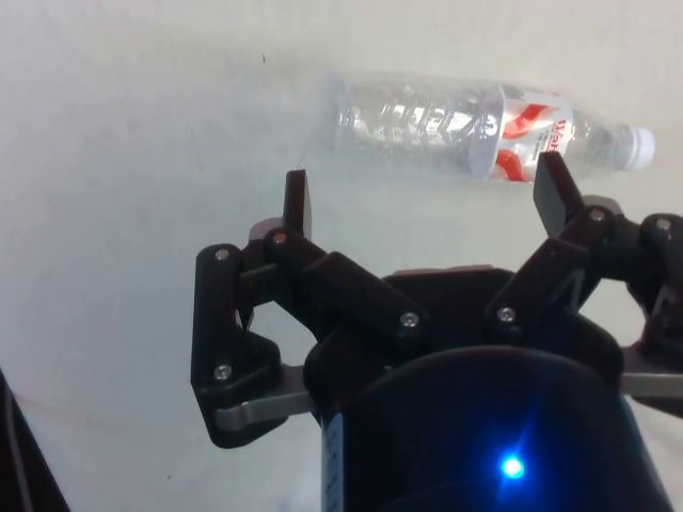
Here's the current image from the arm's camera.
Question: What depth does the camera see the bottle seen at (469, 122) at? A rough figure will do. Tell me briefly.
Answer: Measured from the camera, the bottle seen at (469, 122) is 44 cm away.

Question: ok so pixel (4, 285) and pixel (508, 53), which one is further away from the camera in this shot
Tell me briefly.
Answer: Comparing pixel (4, 285) with pixel (508, 53), the object at greater depth is pixel (4, 285).

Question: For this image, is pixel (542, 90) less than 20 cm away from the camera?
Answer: Nope

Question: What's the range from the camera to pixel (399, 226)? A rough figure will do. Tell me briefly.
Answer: In camera coordinates, pixel (399, 226) has a depth of 54 cm.

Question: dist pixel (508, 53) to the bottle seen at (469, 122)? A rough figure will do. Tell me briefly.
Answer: The estimated distance from the bottle seen at (469, 122) to pixel (508, 53) is 7 cm.

